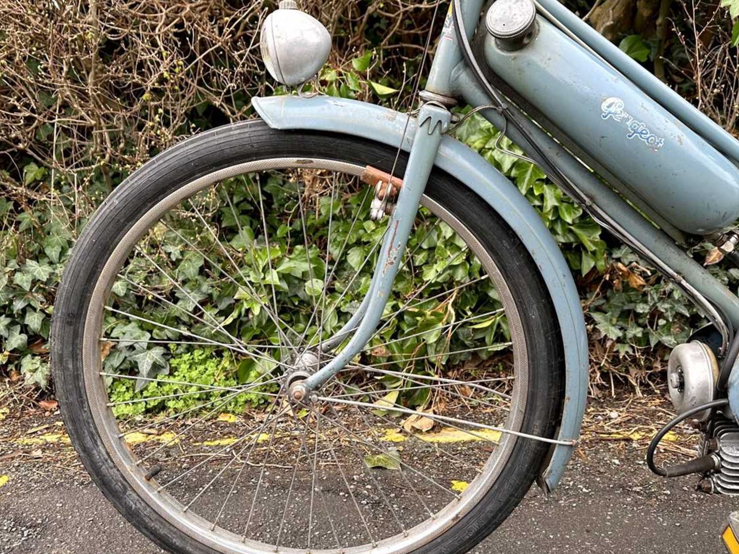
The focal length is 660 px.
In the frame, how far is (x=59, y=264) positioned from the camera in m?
2.69

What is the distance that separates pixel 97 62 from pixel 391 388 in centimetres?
166

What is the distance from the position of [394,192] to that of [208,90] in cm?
142

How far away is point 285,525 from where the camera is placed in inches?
75.2

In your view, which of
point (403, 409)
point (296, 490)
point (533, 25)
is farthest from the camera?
point (296, 490)

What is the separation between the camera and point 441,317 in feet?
8.31

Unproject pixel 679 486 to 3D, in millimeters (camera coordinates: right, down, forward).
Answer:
(977, 659, 2103)

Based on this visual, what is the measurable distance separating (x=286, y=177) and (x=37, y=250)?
3.57 feet

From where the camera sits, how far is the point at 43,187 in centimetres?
274

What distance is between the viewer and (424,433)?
2.48 meters

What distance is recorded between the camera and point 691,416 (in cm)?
142

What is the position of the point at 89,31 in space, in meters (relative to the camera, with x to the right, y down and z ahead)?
(-1.02, -0.90, 2.40)

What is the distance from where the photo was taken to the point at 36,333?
2.72 meters

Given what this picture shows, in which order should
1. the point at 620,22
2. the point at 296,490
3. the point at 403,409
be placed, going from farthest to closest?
the point at 620,22
the point at 296,490
the point at 403,409

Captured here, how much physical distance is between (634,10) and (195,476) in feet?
7.80

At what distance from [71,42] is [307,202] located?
1.06 meters

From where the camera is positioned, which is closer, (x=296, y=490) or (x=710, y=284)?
(x=710, y=284)

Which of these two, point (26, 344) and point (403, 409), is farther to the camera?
point (26, 344)

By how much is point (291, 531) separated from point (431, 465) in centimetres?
56

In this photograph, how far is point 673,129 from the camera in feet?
4.19

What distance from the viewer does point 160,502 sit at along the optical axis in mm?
1591

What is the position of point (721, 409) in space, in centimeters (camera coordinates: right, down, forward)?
(76, 29, 143)

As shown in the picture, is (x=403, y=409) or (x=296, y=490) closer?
(x=403, y=409)
